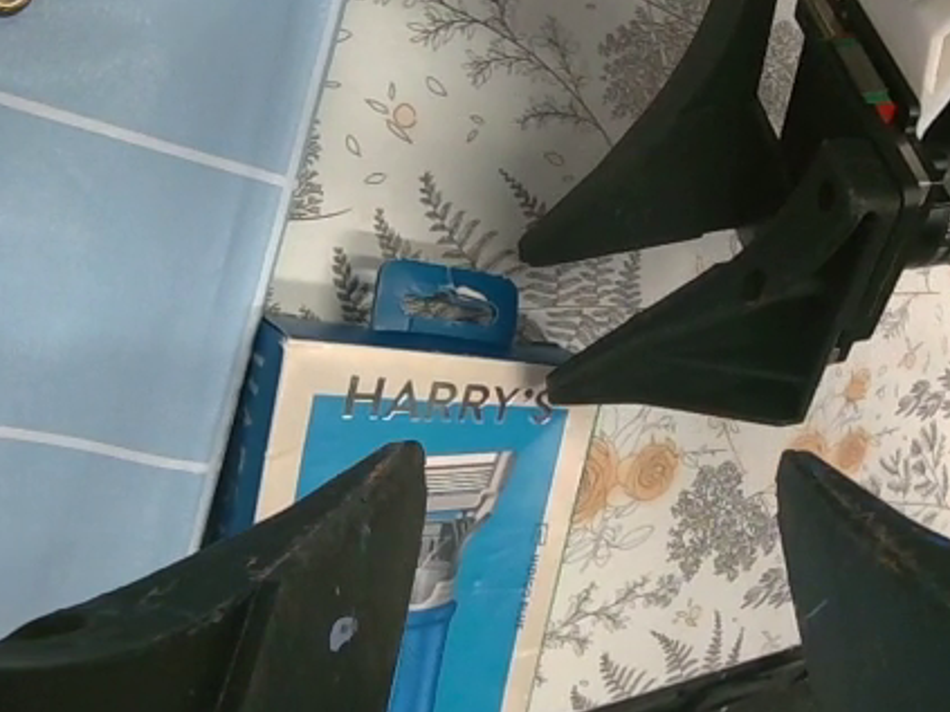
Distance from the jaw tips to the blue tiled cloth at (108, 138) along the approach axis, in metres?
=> ~0.102 m
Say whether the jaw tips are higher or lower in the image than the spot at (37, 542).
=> higher
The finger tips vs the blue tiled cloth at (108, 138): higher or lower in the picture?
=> lower
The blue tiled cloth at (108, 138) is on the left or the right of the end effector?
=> left
